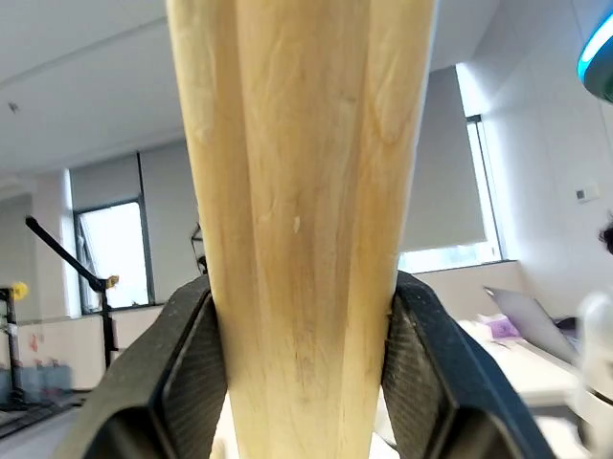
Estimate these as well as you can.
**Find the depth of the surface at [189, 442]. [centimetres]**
6.3

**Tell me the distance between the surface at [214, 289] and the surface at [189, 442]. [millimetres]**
33

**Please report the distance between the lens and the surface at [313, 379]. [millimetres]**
77

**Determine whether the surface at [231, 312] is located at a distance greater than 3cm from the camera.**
Yep

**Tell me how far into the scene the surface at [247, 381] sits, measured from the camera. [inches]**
3.1

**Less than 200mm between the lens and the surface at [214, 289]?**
Yep

